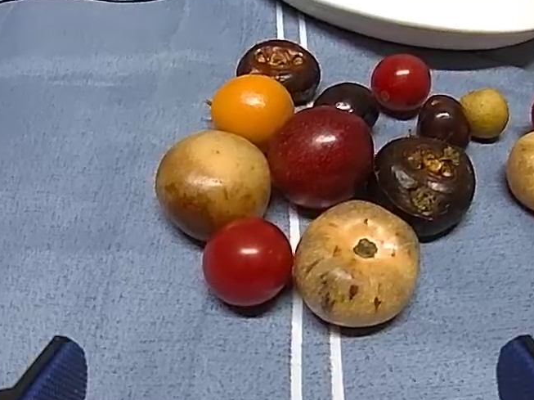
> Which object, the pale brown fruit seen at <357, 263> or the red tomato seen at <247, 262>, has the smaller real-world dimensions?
The red tomato.
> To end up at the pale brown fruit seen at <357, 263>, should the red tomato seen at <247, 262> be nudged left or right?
Right.
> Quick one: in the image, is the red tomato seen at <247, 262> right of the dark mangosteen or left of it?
Left.
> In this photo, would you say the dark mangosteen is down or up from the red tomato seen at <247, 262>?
Up.
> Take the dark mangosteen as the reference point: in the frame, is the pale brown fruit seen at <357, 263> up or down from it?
Down.
